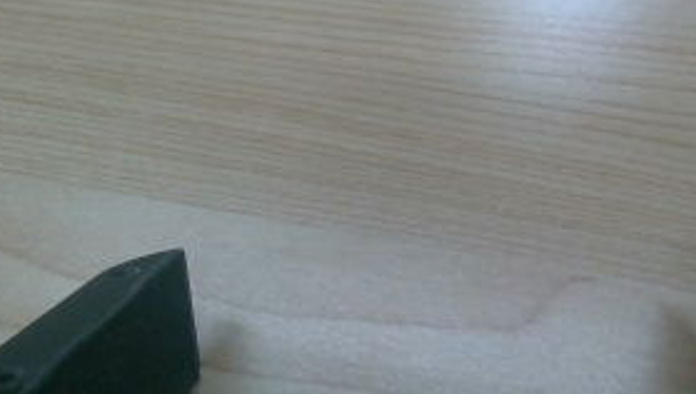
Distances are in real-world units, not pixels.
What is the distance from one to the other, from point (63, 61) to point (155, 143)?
37mm

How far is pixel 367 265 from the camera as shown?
4.11 inches

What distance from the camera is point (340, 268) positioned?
105 millimetres

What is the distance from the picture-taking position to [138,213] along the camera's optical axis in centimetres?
11.6

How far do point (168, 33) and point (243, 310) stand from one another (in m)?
0.078

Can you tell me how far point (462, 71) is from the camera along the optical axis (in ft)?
0.419

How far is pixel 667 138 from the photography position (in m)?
0.112

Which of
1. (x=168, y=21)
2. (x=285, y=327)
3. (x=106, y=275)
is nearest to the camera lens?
(x=106, y=275)

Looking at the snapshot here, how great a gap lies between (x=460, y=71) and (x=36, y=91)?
0.326 feet

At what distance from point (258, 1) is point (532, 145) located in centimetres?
8.1

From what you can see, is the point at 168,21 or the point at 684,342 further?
the point at 168,21

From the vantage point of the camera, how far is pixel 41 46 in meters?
0.145

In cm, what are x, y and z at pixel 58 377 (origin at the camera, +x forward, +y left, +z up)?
(5.9, 3.0, -1.9)

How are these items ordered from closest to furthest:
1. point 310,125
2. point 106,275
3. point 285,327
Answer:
point 106,275 < point 285,327 < point 310,125

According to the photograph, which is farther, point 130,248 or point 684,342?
point 130,248

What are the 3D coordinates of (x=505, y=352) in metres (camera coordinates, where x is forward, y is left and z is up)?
(0.093, -0.028, -0.028)

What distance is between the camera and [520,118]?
11.9cm

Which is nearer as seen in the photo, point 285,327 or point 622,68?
point 285,327

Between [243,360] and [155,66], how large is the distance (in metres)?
0.077

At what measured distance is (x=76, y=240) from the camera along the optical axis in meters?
0.115

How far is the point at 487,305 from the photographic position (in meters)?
0.098

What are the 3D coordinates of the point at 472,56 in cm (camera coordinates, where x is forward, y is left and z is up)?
(13.0, -3.0, 3.4)

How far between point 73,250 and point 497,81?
0.320 ft
